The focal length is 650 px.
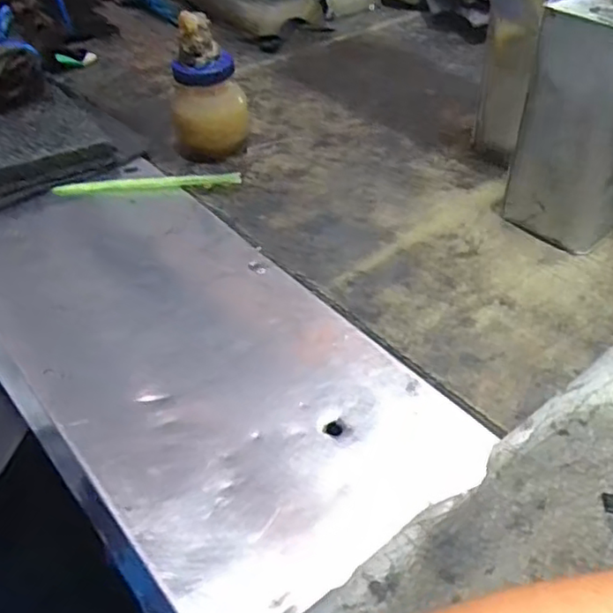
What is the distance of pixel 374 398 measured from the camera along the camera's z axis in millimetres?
522

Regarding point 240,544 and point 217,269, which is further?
point 217,269

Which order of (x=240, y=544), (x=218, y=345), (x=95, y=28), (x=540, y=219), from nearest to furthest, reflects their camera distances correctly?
1. (x=240, y=544)
2. (x=218, y=345)
3. (x=540, y=219)
4. (x=95, y=28)

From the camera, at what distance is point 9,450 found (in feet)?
2.27

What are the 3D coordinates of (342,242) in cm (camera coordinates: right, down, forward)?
(3.9, -6.8, 69.4)

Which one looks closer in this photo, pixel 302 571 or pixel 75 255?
pixel 302 571

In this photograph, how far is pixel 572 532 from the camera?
13.72 inches

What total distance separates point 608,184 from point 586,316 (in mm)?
133

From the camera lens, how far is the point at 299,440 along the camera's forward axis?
0.50 metres

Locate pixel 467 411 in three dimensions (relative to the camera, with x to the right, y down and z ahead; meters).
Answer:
(0.125, 0.081, 0.507)

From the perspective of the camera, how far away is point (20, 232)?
0.70m

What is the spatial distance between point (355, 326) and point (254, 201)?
233mm

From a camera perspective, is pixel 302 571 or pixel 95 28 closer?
pixel 302 571

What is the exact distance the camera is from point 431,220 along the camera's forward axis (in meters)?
0.72

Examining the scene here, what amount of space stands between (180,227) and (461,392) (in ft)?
1.18

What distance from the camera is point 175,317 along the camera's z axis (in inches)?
24.59

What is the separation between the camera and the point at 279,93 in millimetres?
1018

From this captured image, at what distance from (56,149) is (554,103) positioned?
52.4cm

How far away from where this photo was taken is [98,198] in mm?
728

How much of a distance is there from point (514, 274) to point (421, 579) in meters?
0.38

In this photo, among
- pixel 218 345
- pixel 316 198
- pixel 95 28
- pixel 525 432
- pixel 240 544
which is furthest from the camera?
pixel 95 28

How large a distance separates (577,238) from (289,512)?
40.9 centimetres

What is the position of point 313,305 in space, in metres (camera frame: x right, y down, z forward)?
(0.007, -0.001, 0.612)
